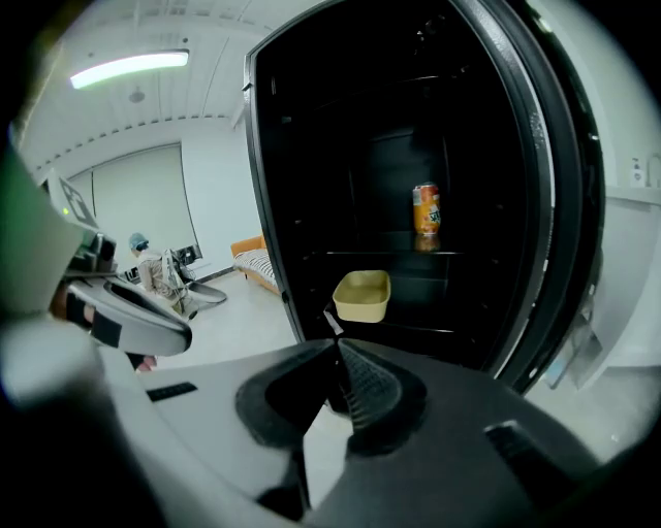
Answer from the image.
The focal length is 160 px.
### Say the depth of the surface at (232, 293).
approximately 59.3 inches

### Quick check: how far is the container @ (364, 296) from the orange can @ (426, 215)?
approximately 9.2 inches

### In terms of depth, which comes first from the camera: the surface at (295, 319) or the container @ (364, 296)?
the surface at (295, 319)

